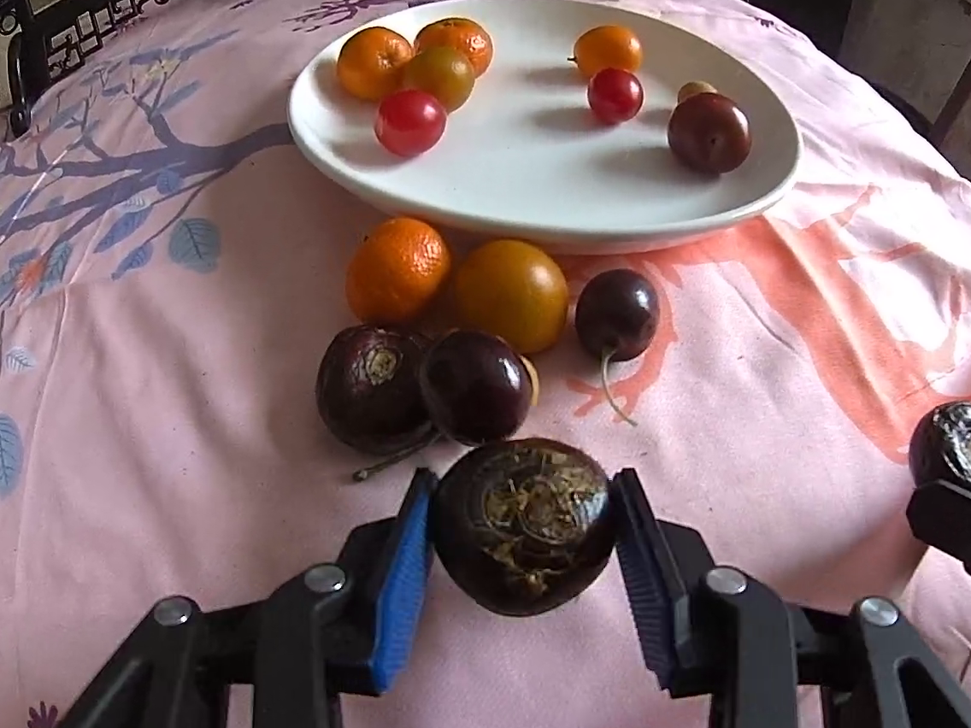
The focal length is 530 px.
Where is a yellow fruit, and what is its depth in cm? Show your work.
Location: (511, 294)
Edges: (455, 266), (567, 317)
Size in pixels = sqrt((567 - 455)^2 + (317 - 266)^2) = 123 px
Physical size: about 3.8 cm
Depth = focal length * physical size / size in pixels = 530 * 3.8 / 123 = 16.4 cm
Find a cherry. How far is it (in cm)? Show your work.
Location: (615, 314)
Edges: (577, 333), (644, 349)
Size in pixels = sqrt((644 - 577)^2 + (349 - 333)^2) = 69 px
Physical size: about 2.2 cm
Depth = focal length * physical size / size in pixels = 530 * 2.2 / 69 = 16.9 cm
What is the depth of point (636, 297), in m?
0.16
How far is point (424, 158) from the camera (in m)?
0.23
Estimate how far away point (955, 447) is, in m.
0.11
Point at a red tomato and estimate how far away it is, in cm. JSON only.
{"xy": [615, 96], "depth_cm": 24.0}
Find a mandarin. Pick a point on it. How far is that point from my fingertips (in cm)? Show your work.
Where the fingertips would meet: pixel (521, 483), depth: about 13.1 cm
Mandarin: pixel (397, 271), depth: about 15.4 cm
Ahead = object depth - fingertip depth = 15.4 - 13.1 = 2.3 cm
Right of the fingertips: about -3.7 cm
Down from the fingertips: about -5.7 cm
Distance = sqrt(ahead^2 + right^2 + down^2) = sqrt(2.3^2 + (-3.7)^2 + (-5.7)^2) = 7.2 cm
